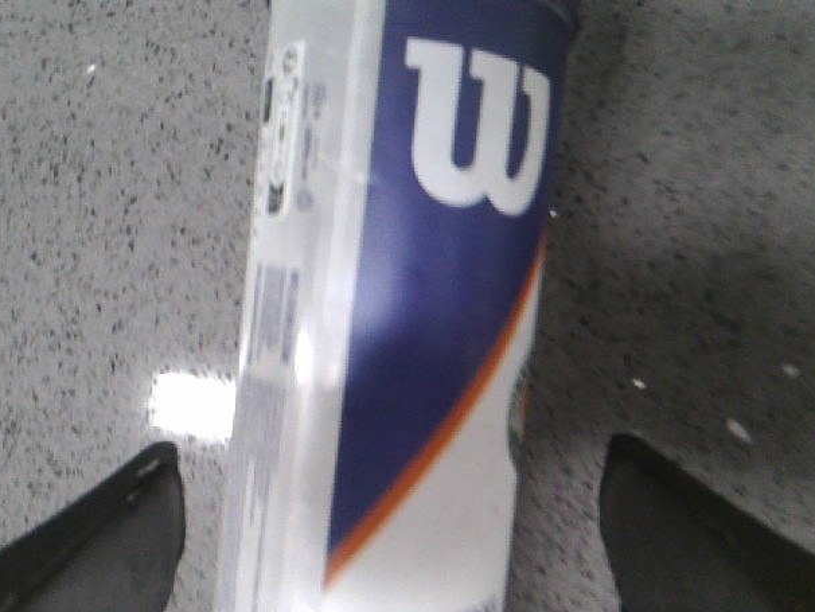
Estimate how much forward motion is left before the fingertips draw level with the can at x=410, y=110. Approx. 13mm.
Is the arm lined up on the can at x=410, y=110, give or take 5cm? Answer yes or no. No.
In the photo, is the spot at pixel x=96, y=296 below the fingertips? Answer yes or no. No.
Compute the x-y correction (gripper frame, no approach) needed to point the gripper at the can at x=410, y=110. Right by 1mm, up by 63mm.
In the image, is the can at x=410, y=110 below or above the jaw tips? Above.
